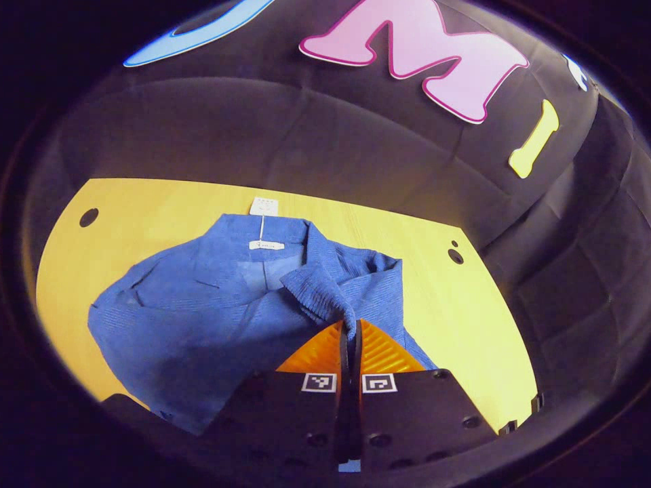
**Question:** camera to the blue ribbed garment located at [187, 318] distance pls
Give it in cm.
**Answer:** 21.2cm.

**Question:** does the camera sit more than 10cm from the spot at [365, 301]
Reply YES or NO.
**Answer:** YES.

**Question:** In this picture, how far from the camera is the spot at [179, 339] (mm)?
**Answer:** 186mm.

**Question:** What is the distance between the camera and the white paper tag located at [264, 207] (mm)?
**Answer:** 384mm.

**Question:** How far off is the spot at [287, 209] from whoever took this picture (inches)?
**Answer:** 16.3in.

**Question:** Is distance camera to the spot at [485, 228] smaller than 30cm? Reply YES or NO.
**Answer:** NO.

